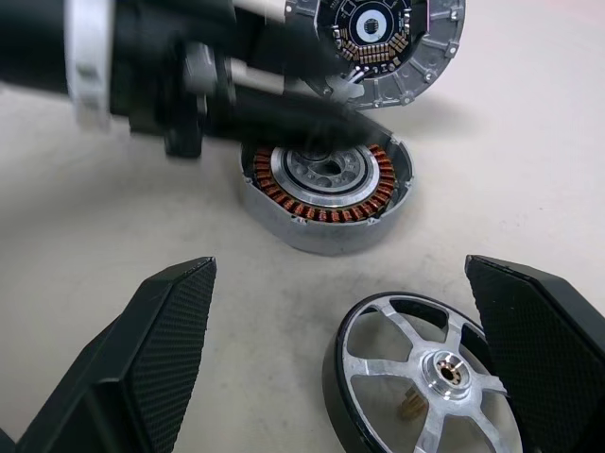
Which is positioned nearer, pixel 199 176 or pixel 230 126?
pixel 230 126

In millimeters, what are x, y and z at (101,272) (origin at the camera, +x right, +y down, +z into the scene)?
(-94, 22, 177)

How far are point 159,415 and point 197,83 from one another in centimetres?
10.6

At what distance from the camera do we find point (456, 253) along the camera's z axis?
207 millimetres

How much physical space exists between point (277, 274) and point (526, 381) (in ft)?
0.410

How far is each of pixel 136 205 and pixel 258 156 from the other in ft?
0.235

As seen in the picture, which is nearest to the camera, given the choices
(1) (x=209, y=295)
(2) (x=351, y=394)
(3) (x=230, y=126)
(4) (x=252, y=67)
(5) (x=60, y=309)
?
(1) (x=209, y=295)

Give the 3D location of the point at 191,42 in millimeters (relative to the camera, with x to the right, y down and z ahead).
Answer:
(-38, -65, 131)

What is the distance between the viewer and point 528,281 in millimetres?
77

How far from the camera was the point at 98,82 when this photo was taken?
123 mm

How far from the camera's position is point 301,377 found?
157 millimetres

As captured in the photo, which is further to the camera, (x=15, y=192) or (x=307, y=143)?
(x=15, y=192)

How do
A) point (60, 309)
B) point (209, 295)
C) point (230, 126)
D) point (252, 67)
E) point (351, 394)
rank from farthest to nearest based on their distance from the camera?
point (252, 67)
point (60, 309)
point (230, 126)
point (351, 394)
point (209, 295)

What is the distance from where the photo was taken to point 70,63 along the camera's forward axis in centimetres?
11.7

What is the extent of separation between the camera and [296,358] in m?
0.162

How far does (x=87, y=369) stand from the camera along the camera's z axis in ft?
0.190

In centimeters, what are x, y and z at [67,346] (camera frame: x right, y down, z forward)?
(-9.6, 5.0, 15.5)

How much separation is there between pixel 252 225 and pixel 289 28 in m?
0.105

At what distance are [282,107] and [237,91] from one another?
18mm

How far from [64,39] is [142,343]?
0.366 feet

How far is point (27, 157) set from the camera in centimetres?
21.6

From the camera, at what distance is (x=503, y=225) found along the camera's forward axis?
0.730ft

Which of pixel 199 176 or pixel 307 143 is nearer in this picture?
pixel 307 143
